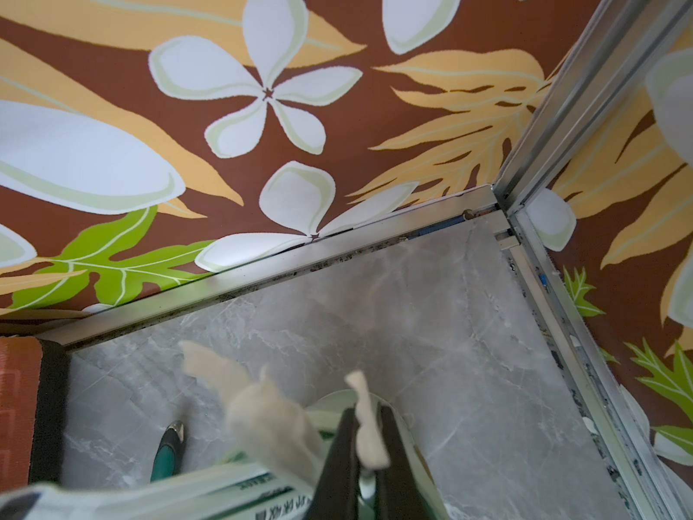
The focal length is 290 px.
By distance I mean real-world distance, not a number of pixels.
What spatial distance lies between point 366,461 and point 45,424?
1.051 ft

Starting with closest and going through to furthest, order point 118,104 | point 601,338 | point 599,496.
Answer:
point 118,104
point 599,496
point 601,338

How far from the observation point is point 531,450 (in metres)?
0.221

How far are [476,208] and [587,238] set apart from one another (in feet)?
0.333

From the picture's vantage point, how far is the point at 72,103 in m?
0.137

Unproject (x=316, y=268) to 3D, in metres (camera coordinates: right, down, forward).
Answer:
(-0.029, 0.008, 0.295)

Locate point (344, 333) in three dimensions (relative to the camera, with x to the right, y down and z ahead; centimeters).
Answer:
(-0.1, 6.2, 26.7)

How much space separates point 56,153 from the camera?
15.6cm

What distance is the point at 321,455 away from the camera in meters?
0.107

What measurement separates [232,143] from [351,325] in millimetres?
168

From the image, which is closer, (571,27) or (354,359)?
(571,27)

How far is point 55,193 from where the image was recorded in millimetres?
177

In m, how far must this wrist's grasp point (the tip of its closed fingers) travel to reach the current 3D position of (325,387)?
0.169

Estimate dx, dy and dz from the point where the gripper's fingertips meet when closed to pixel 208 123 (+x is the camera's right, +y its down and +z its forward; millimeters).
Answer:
(-80, -120, 68)

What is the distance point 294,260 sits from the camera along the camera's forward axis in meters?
0.303

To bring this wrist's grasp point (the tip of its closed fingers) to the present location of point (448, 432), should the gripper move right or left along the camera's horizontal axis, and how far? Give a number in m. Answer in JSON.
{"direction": "right", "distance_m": 0.078}

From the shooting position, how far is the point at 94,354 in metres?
0.286

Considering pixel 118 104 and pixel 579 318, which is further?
pixel 579 318

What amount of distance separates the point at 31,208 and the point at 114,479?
8.27 inches

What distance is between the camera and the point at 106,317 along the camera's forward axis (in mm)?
313

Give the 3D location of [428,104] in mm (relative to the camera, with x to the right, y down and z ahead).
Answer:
(56, -98, 194)

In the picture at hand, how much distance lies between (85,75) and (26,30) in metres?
0.019

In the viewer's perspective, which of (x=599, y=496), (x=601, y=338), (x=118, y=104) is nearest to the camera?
(x=118, y=104)

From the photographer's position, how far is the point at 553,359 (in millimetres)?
240

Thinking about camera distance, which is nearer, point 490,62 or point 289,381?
point 490,62

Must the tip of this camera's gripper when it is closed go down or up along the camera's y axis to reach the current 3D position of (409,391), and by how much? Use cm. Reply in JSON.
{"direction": "down", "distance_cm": 5.3}

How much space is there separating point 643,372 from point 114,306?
0.510 m
